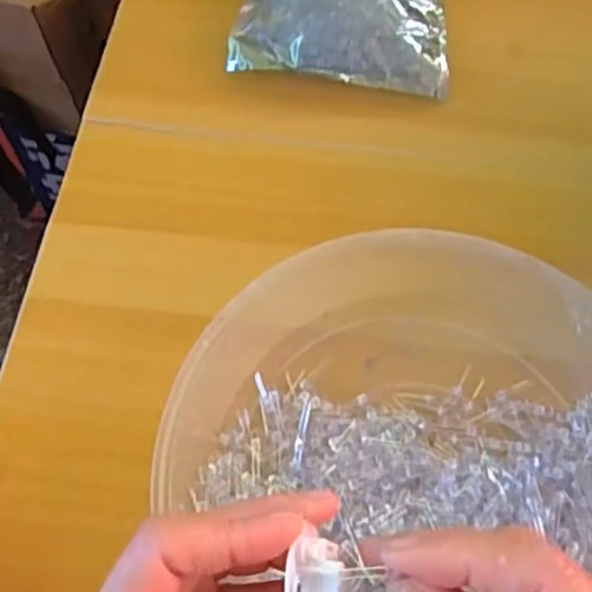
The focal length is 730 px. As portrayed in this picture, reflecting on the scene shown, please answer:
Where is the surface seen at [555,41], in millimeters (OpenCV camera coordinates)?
(168, -165, 463)

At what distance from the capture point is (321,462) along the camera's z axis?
0.342 meters

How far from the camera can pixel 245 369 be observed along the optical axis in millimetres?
362

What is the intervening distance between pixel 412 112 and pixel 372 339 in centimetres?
14.6

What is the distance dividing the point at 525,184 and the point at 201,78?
0.655 ft

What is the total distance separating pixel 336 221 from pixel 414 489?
0.147 meters

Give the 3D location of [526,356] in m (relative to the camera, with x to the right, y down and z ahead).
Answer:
(0.117, 0.030, 0.377)

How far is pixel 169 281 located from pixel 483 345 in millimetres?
167

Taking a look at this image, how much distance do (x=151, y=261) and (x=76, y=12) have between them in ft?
1.001

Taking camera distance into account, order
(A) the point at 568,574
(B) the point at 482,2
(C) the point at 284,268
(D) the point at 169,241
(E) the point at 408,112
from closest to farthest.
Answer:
(A) the point at 568,574 → (C) the point at 284,268 → (D) the point at 169,241 → (E) the point at 408,112 → (B) the point at 482,2

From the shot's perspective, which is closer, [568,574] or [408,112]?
[568,574]

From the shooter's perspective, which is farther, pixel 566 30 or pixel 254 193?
pixel 566 30

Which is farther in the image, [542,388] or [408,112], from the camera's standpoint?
[408,112]

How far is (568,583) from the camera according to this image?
214 millimetres

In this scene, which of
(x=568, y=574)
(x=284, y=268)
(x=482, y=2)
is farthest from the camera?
(x=482, y=2)

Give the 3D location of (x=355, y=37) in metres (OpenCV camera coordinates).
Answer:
(0.036, -0.158, 0.435)

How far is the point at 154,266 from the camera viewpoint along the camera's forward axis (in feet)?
1.268

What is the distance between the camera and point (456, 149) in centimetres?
42.3

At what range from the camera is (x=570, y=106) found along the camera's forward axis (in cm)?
43.7

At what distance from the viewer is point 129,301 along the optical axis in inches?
14.95

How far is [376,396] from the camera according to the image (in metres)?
0.362

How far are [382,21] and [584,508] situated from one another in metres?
0.292

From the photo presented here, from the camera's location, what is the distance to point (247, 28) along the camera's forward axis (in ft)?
1.438
